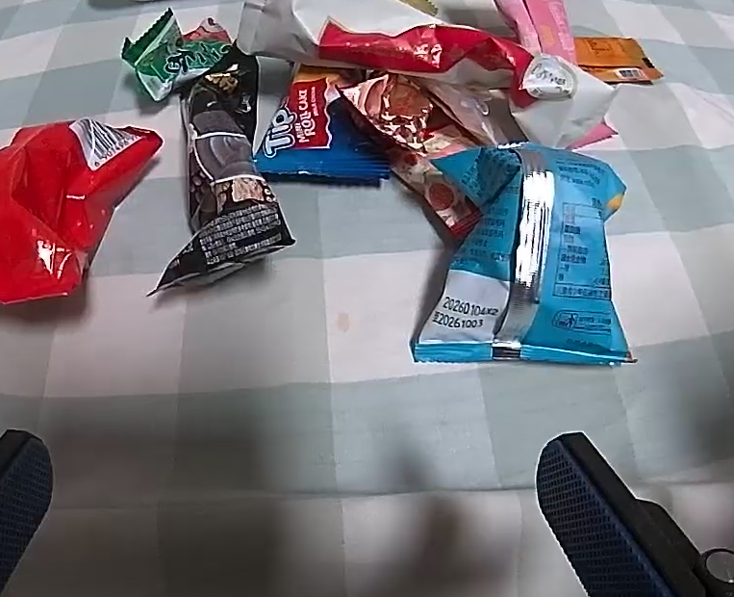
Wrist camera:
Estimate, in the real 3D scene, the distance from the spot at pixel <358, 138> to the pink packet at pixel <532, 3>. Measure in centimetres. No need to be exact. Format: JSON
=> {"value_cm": 12}
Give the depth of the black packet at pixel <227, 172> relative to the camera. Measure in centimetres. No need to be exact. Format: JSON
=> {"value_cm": 21}
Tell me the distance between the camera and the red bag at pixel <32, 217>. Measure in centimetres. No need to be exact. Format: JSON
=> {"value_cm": 18}
